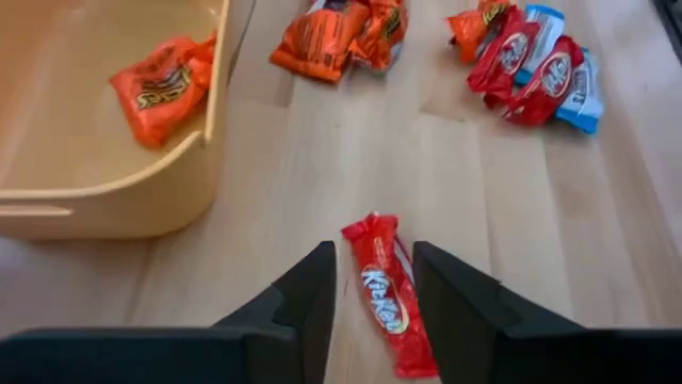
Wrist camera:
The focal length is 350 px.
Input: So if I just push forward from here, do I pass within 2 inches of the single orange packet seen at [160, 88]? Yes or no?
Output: no
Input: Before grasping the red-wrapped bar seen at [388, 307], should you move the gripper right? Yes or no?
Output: yes
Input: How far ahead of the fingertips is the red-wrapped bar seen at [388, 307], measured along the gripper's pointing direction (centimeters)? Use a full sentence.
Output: To be level with the red-wrapped bar seen at [388, 307], the gripper must still advance 4.0 centimeters.
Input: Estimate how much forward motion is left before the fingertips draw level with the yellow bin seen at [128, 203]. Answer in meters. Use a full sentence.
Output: The approach depth from the fingertips to the yellow bin seen at [128, 203] is about 0.018 meters.
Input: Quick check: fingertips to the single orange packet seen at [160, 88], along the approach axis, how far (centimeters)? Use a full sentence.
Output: Ignoring sideways offset, the single orange packet seen at [160, 88] is ahead of the fingertips along the gripper's axis by 11.0 centimeters.
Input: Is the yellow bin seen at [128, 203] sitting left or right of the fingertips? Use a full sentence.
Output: Relative to the end effector, the yellow bin seen at [128, 203] falls on the left.
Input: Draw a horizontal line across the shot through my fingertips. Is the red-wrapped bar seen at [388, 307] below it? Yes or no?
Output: Yes.
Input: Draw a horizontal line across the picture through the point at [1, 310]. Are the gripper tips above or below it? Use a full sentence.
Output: The gripper tips appear above the point at [1, 310] in the picture.
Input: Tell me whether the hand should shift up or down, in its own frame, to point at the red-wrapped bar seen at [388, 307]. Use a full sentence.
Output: To aim directly at the red-wrapped bar seen at [388, 307], the end effector must shift, in its own frame, down.
